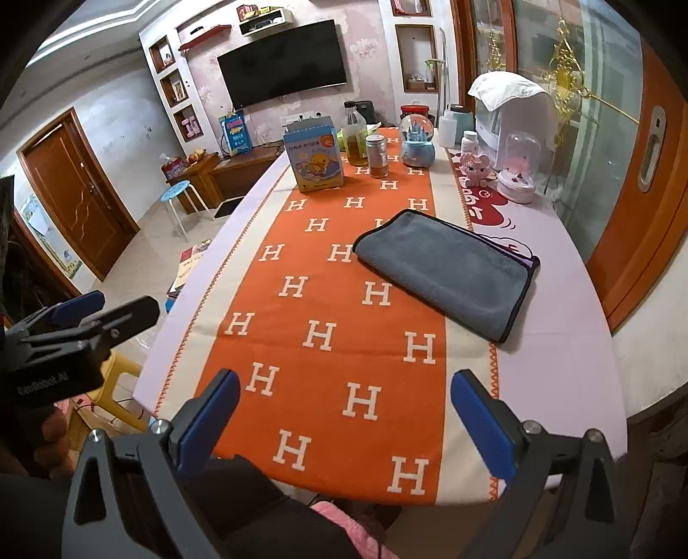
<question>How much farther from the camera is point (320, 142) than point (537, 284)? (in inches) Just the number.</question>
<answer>7.1</answer>
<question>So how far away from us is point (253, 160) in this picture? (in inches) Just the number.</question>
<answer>79.6</answer>
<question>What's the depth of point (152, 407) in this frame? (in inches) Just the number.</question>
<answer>13.6</answer>
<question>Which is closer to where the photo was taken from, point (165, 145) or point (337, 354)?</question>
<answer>point (337, 354)</answer>
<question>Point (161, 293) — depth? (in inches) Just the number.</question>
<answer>68.0</answer>
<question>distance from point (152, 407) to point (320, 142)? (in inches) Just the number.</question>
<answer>26.4</answer>
